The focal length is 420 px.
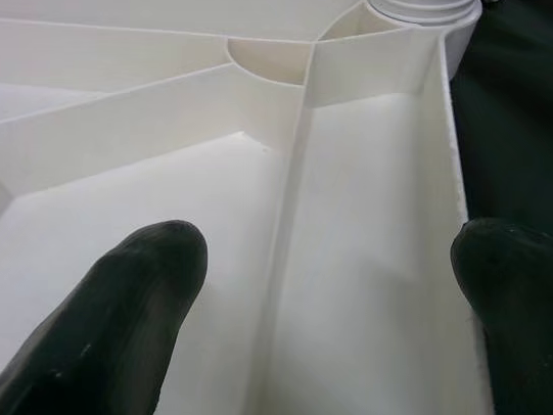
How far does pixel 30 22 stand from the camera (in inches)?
8.37

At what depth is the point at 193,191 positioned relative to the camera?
17.4cm

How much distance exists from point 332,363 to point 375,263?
0.125ft

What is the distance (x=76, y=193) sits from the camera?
180mm

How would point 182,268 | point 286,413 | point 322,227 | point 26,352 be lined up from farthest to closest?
point 322,227
point 286,413
point 182,268
point 26,352

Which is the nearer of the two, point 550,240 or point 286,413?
point 550,240

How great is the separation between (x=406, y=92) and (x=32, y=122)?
0.560 feet

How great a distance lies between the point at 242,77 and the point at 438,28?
3.75 inches

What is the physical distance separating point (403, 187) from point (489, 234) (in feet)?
0.267

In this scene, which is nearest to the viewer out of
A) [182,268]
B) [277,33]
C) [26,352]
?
[26,352]

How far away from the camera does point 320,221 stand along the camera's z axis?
158 mm

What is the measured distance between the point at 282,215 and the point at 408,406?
0.078 m

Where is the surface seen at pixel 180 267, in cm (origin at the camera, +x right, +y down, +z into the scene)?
(-1.9, 1.2, 8.5)

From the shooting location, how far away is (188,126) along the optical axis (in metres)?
0.190

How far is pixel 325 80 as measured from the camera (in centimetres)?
19.9

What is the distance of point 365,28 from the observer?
193 millimetres

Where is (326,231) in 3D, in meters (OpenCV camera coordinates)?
(0.019, 0.009, 0.155)

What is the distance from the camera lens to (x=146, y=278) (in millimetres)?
72

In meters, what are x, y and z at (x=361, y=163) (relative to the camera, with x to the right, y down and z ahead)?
(0.038, -0.020, 0.182)

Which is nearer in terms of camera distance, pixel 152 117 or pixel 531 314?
pixel 531 314

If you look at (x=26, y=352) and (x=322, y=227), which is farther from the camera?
(x=322, y=227)

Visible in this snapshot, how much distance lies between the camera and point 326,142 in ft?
0.626

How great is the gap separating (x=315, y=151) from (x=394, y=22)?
68 millimetres
